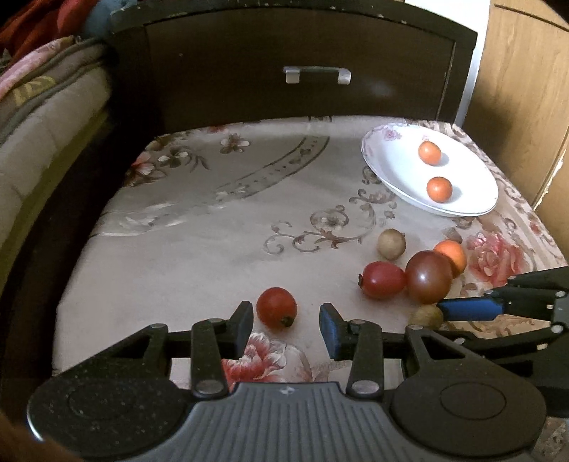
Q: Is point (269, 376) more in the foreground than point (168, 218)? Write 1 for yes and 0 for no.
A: 1
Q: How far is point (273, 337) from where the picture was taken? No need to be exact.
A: 18cm.
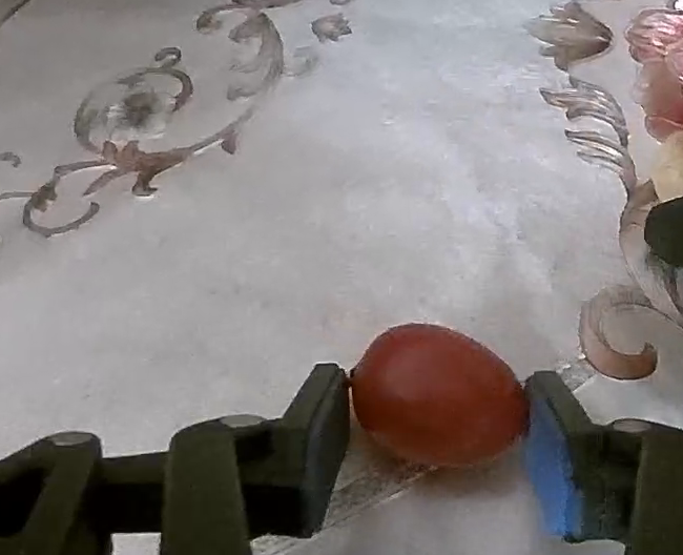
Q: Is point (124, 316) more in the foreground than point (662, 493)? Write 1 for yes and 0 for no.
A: 0
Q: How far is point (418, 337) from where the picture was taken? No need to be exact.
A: 15cm.
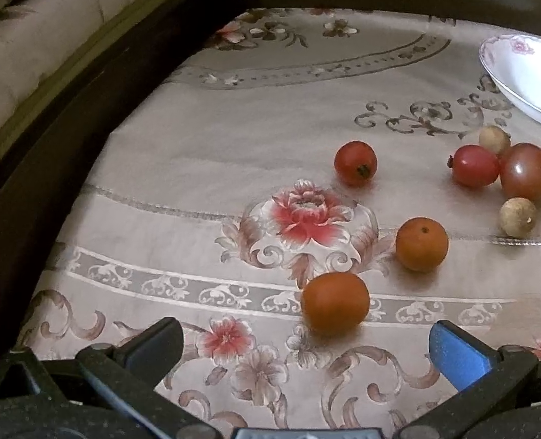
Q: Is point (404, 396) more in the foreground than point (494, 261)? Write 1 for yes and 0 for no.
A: 1
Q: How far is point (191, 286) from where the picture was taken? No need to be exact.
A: 21cm.
